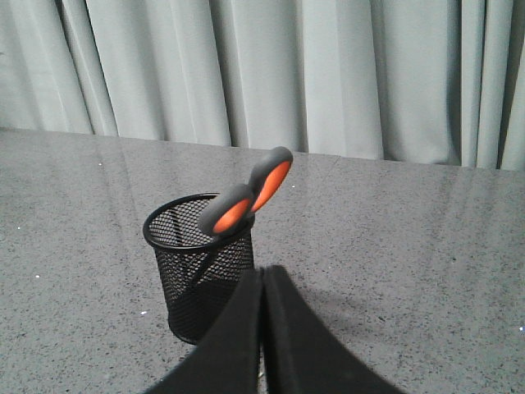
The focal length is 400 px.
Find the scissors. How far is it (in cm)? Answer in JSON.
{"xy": [235, 205], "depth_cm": 24.0}
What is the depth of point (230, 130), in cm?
77.3
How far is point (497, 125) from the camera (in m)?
0.585
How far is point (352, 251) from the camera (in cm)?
43.0
